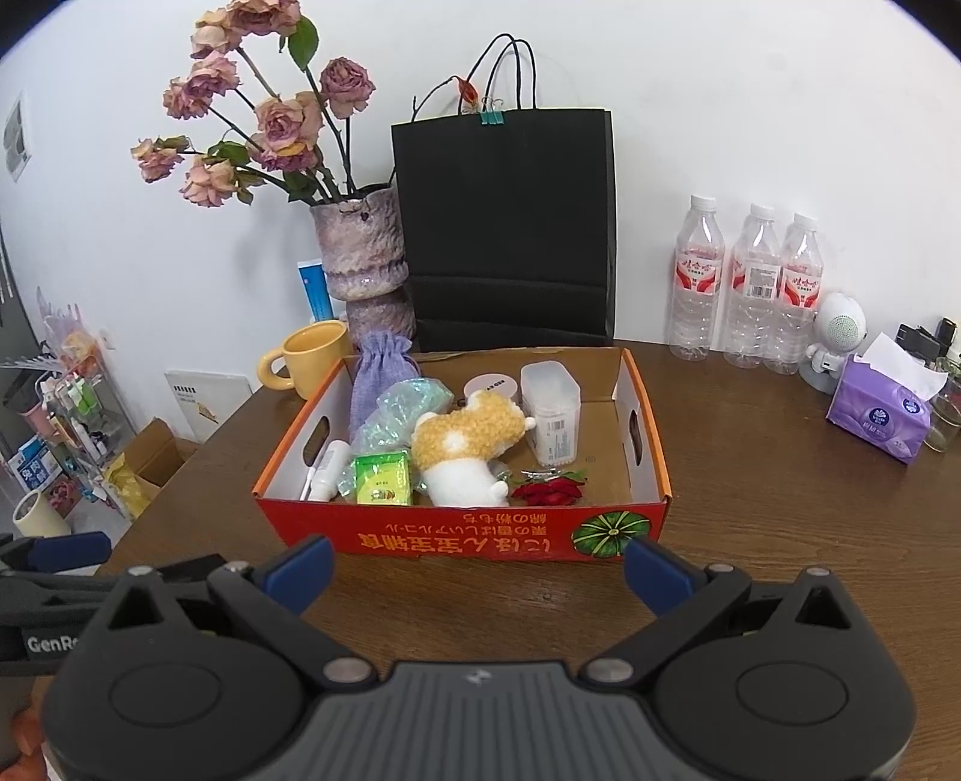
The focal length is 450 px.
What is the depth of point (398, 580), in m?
0.348
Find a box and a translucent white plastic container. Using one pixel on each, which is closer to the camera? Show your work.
Box: at (618, 449), depth ~ 43.9 cm
Translucent white plastic container: at (548, 388), depth ~ 39.5 cm
Depths: 39.5 < 43.9
Answer: translucent white plastic container
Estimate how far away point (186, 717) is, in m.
0.038
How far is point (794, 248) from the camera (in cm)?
42.5
